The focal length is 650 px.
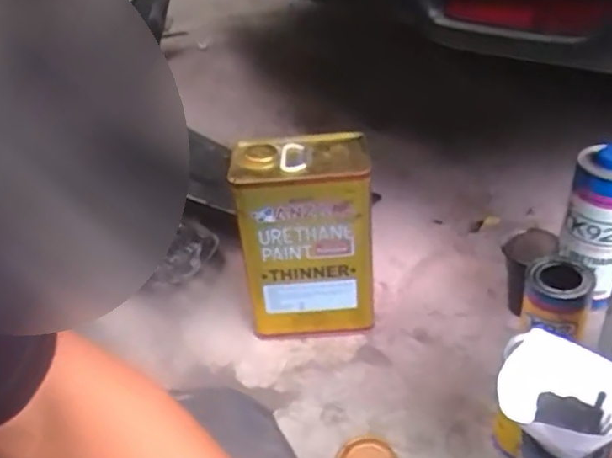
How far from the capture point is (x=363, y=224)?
0.79 m

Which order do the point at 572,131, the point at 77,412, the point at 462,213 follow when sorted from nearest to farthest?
the point at 77,412 < the point at 462,213 < the point at 572,131

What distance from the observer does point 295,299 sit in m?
0.84

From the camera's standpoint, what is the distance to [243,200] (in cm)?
76.0

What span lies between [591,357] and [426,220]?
19.04 inches

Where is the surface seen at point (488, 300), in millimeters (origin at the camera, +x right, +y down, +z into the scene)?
(250, 97, 891)

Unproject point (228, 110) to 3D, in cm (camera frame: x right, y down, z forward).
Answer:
(-17.2, -26.3, 145.1)

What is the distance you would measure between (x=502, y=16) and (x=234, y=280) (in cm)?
55.4

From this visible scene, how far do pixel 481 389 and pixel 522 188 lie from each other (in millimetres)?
414

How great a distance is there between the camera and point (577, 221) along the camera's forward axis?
797 mm

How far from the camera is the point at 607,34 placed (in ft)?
2.08

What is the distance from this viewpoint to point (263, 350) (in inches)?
34.32

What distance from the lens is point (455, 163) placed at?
1197mm

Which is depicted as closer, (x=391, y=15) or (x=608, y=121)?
(x=391, y=15)

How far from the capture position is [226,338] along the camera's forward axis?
35.08 inches

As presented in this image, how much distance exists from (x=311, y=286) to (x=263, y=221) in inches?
4.49

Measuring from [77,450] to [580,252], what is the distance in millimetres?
672

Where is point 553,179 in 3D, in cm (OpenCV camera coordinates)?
(39.4, -7.8, 103.7)

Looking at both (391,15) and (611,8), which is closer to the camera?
(611,8)

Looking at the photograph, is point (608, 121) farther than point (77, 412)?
Yes

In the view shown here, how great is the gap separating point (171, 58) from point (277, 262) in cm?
109.9

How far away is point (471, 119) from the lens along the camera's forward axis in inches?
59.24

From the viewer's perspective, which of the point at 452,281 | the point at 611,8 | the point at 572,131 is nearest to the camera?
the point at 611,8
